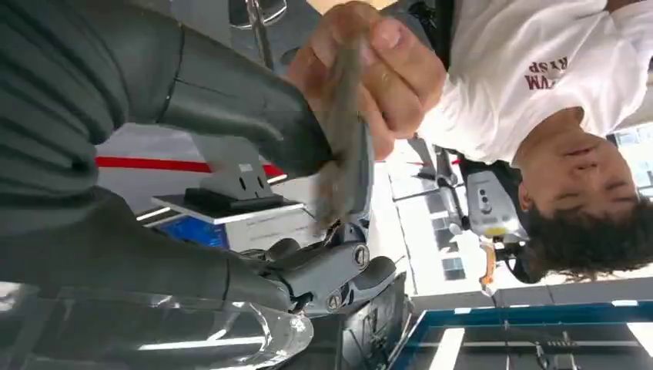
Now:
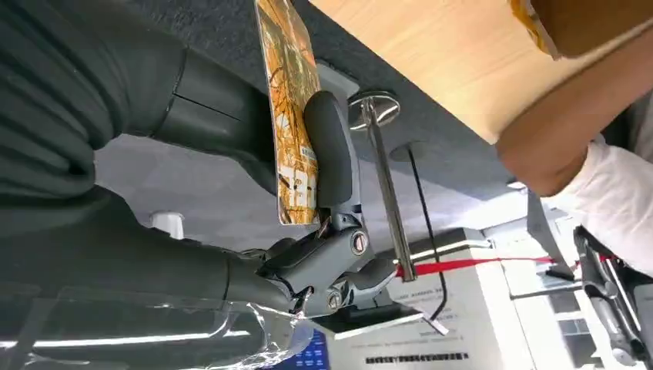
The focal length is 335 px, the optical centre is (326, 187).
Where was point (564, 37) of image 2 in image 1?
out of view
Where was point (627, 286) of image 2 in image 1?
[464, 175]
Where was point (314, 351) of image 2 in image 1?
hidden
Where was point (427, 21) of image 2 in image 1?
out of view
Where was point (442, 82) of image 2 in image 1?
out of view
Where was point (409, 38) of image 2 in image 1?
out of view
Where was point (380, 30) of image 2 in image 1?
out of view
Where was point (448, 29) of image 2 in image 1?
out of view
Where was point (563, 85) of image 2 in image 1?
out of view
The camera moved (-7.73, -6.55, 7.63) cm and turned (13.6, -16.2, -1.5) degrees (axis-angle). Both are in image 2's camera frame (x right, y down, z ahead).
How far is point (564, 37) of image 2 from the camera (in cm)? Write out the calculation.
In image 1: out of view, so can't triangulate
Depth ~ 18.3 cm
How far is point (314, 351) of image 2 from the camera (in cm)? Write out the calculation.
In image 1: hidden, so can't triangulate
Depth ~ 598.0 cm
